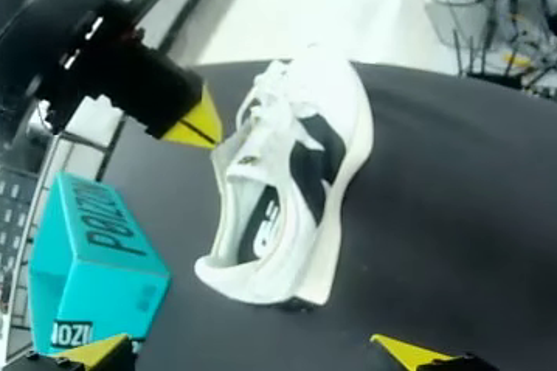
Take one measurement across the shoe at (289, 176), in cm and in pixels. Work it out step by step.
Real span ≈ 13.4 cm
Edges: (210, 154), (345, 193)
Apparent span = √((345 − 210)² + (193 − 154)²) = 141 px
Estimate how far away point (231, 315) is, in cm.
38.6
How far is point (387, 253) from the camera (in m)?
0.275
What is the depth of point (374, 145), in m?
0.310
